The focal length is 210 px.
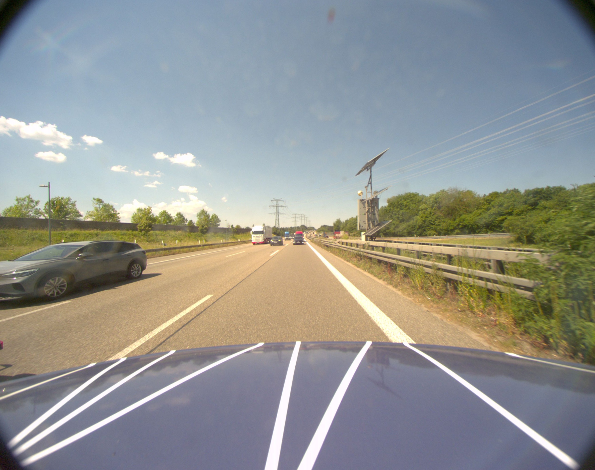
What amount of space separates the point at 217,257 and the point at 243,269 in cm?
768

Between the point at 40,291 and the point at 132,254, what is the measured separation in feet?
10.6

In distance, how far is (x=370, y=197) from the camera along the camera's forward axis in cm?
1312

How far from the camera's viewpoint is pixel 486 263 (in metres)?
4.17

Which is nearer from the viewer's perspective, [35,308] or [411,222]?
[35,308]

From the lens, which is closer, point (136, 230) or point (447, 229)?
point (136, 230)

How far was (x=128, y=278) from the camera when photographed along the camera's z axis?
26.9 ft

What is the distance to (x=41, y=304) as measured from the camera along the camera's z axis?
5920 millimetres

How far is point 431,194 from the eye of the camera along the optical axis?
70101mm

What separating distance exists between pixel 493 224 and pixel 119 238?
254ft

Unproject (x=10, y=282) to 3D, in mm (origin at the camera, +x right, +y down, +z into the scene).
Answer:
(-7180, 1129, 5215)

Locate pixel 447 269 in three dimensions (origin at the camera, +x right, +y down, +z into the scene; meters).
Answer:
(4.39, 0.94, 6.17)

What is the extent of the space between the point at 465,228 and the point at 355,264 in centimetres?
5716

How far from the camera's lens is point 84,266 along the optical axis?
257 inches

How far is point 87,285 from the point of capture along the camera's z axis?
6.56 meters

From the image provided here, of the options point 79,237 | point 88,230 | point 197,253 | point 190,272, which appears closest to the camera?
point 190,272

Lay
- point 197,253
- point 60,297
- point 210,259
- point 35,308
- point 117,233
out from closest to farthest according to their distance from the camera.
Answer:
point 35,308 → point 60,297 → point 210,259 → point 197,253 → point 117,233

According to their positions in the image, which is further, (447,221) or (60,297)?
(447,221)

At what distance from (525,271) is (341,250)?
11.8m

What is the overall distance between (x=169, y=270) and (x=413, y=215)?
279ft

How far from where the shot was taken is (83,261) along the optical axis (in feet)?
21.6

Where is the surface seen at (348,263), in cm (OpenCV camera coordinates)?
(278, 145, 1171)

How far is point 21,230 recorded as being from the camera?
28.7 metres
